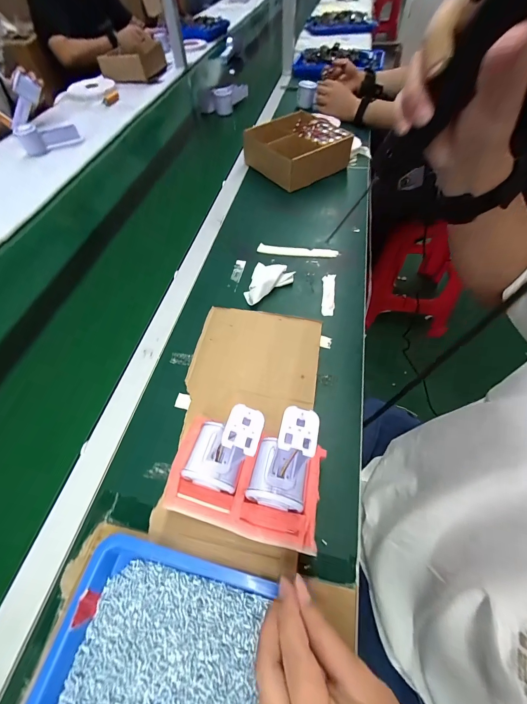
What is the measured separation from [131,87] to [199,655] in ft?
4.985

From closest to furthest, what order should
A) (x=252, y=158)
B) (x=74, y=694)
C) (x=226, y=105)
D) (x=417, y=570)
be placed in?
(x=74, y=694), (x=417, y=570), (x=252, y=158), (x=226, y=105)

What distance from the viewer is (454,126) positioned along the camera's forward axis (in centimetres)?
23.7

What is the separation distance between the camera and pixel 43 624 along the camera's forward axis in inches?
14.36

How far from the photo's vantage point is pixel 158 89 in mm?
1076

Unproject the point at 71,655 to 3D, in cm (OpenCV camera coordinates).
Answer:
(-17.2, 27.0, 27.6)

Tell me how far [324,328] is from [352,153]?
558 millimetres

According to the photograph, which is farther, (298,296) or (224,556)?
(298,296)

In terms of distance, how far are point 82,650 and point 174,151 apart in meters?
1.752

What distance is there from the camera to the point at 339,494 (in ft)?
1.170

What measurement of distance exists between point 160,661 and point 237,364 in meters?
0.306

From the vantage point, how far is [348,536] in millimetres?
330

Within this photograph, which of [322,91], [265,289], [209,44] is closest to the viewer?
[265,289]

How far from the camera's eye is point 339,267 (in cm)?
54.2

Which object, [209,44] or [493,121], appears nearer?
[493,121]

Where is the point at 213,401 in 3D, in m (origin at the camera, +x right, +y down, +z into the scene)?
(-0.067, 0.066, 0.409)

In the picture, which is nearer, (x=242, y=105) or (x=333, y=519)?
(x=333, y=519)

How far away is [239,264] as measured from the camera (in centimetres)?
55.1

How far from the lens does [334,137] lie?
66.4 cm

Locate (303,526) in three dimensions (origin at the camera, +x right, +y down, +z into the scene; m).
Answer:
(0.037, 0.162, 0.287)

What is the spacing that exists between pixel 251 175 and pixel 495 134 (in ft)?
1.903

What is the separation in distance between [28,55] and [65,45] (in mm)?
197

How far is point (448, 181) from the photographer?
0.949ft
